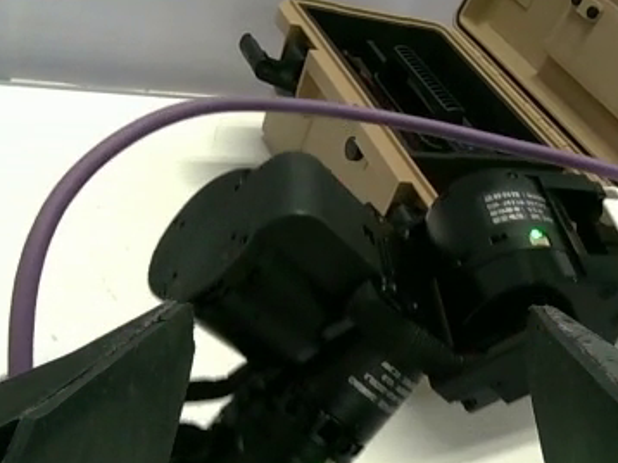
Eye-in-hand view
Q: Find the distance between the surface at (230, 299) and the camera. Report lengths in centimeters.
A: I'd say 22.6 cm.
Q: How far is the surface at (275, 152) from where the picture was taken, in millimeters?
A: About 817 mm from the camera.
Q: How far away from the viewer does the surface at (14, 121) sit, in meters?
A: Looks like 0.724 m.
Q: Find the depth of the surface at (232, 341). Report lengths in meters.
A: 0.240 m from the camera.
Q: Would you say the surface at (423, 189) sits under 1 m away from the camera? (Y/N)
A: Y
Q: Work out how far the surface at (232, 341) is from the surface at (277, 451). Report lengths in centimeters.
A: Around 4.8 cm.
